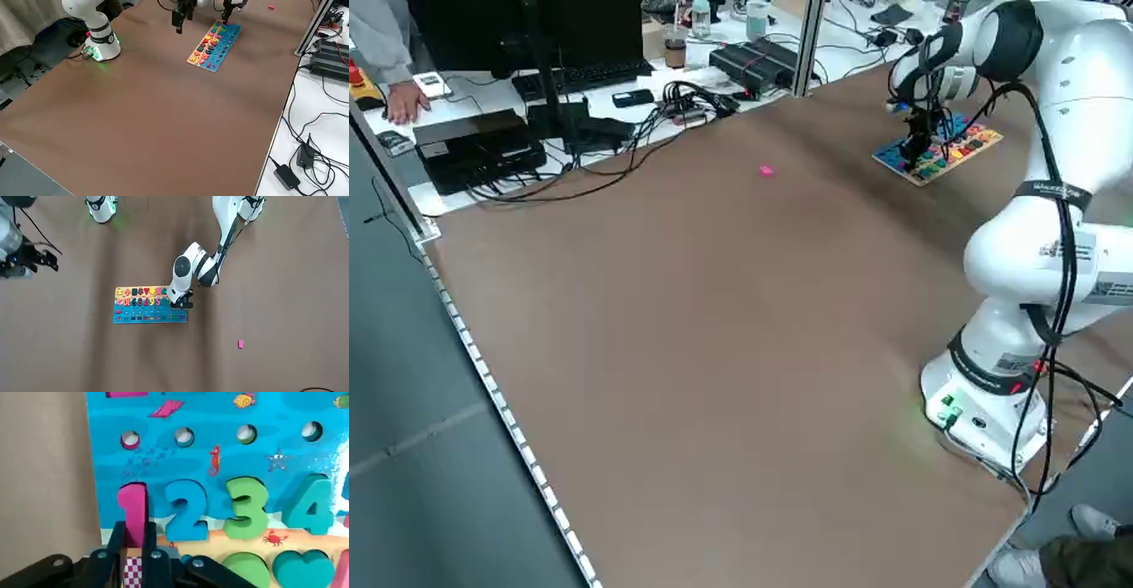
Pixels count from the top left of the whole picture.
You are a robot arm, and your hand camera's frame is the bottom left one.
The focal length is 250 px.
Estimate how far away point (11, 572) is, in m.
0.182
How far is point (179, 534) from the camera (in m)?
0.157
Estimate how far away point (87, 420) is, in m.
0.156
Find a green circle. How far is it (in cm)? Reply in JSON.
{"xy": [247, 570], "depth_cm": 16.1}
